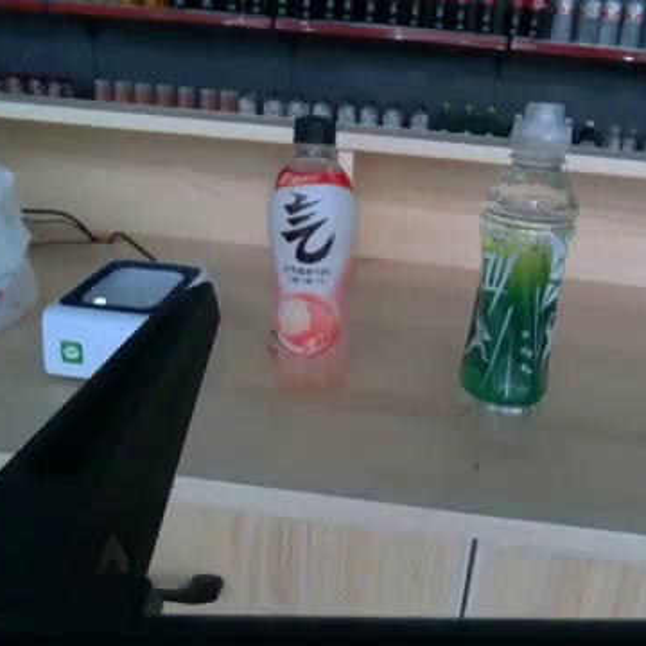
To grasp the bottle near <533, 207>, the gripper must open about 5.9 cm.
At its longest, the bottle near <533, 207> measures roughly 23.8 cm.
The bottle near <533, 207> sits 39.9 cm from the camera.
